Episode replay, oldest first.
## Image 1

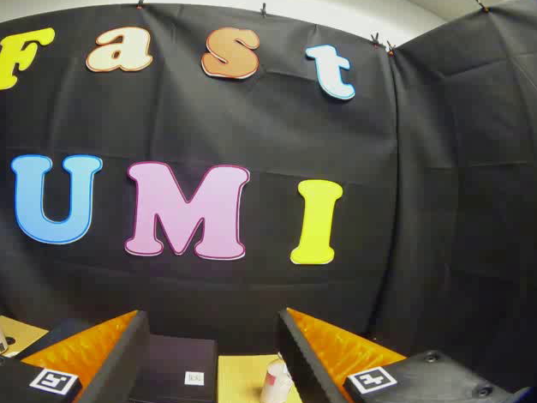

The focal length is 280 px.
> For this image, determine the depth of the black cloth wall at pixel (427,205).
94cm
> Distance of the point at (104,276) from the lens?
69cm
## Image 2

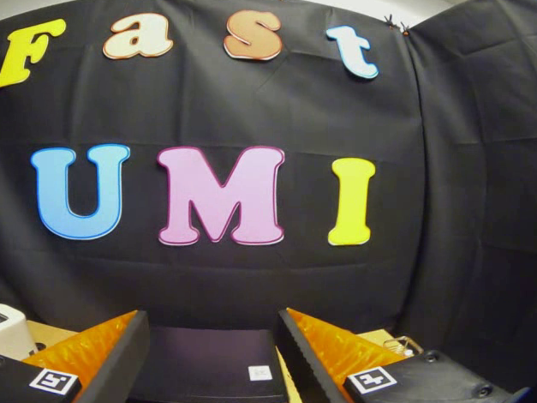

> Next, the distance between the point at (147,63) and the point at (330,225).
81cm
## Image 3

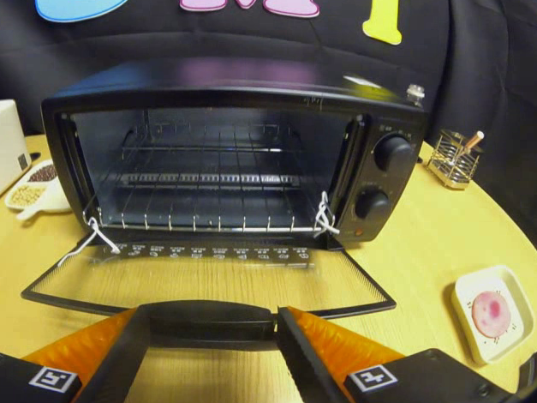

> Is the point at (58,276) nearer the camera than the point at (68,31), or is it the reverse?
The point at (58,276)
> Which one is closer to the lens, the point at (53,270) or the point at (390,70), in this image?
The point at (53,270)
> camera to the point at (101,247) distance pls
28cm
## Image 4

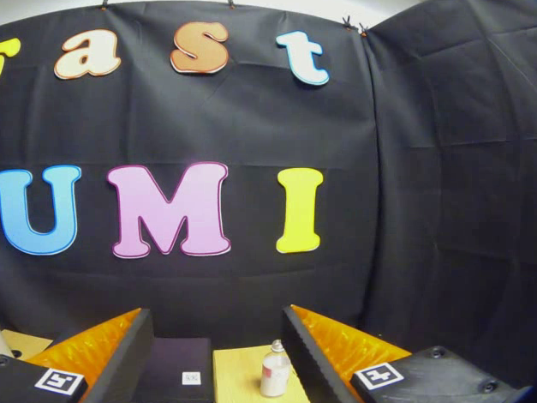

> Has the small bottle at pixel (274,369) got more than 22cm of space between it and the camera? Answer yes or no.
Yes
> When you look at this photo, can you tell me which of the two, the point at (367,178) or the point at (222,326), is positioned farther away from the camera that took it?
The point at (367,178)
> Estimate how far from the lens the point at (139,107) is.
77cm
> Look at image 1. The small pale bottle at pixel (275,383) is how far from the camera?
44cm
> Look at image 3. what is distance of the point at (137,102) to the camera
17cm
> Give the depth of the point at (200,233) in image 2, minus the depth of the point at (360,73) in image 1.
-27cm
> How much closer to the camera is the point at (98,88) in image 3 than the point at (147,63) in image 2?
55cm
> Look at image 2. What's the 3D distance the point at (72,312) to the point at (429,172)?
136cm
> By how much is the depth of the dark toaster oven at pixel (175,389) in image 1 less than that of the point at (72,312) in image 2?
35cm
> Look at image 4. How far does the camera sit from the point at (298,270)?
94cm
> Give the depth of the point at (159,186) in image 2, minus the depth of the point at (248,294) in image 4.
-15cm
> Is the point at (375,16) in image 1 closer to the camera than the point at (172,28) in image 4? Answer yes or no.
No
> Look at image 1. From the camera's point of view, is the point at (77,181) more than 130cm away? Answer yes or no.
No
